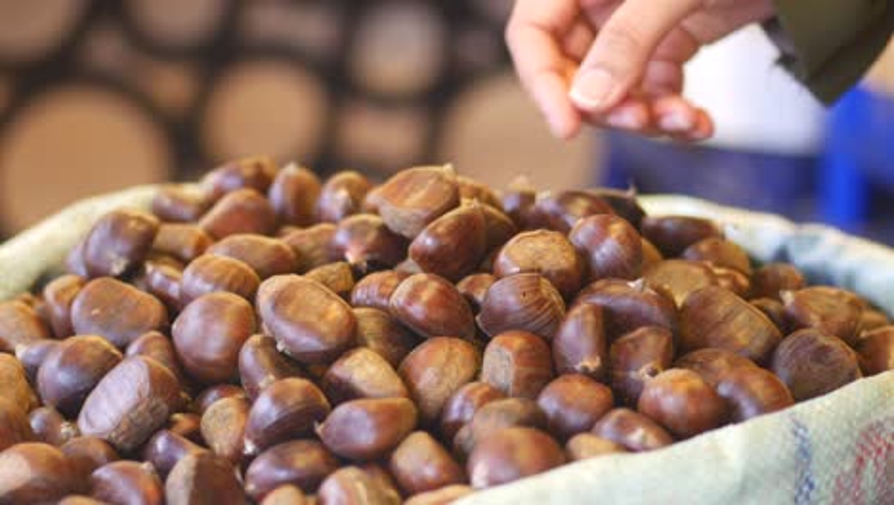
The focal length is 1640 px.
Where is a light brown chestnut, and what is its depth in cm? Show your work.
Position in the image: (130, 402)
Endpoints: (85, 435), (172, 373)
Span in pixels = √((172 - 85)² + (435 - 373)²) = 107 px
True span ≈ 3.2 cm
Depth = focal length · true span / span in pixels = 1640 · 3.2 / 107 = 49.0 cm
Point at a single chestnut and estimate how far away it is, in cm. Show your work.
Position in the image: (367, 427)
Endpoints: (321, 439), (415, 414)
Span in pixels = √((415 - 321)² + (439 - 414)²) = 97 px
True span ≈ 2.7 cm
Depth = focal length · true span / span in pixels = 1640 · 2.7 / 97 = 45.6 cm
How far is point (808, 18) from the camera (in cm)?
61.2
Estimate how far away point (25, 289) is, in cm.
61.6
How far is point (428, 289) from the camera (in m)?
0.51
